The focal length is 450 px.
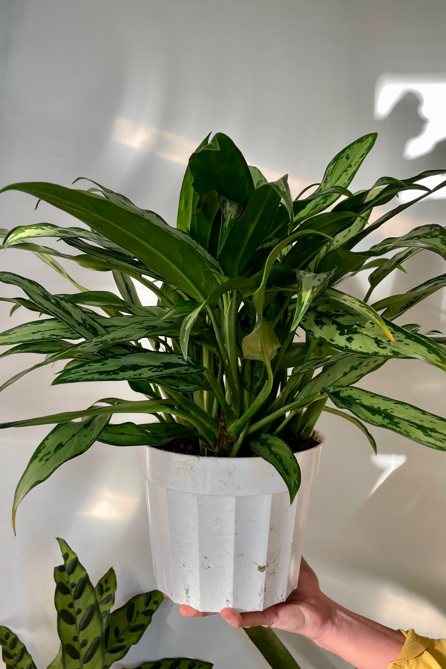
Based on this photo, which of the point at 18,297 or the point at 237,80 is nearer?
the point at 18,297

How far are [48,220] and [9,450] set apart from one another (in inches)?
17.7

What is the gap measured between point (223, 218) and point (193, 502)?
12.9 inches

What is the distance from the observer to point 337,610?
0.74 meters

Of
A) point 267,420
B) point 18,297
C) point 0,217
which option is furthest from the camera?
point 0,217

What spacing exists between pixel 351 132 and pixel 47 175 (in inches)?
24.3

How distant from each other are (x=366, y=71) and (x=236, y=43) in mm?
271

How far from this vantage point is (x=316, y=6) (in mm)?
913

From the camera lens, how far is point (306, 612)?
687 mm

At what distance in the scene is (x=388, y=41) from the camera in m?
0.92

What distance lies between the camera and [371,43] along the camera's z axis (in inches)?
36.1

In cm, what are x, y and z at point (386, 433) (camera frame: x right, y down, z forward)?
(35, 21, 95)

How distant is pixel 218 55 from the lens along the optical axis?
90 centimetres

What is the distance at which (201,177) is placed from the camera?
44 cm

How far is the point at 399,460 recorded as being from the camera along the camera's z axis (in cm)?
95

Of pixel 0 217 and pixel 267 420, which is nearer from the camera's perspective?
pixel 267 420

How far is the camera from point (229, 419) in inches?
21.1

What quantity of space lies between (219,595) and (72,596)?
36 centimetres

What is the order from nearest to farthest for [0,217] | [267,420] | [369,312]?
[369,312], [267,420], [0,217]

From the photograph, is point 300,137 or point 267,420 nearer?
point 267,420

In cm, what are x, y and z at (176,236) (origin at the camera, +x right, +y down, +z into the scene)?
(-4, -9, 40)

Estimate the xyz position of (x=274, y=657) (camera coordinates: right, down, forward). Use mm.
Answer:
(99, 613, 849)

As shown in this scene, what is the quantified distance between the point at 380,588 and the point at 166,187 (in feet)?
3.16
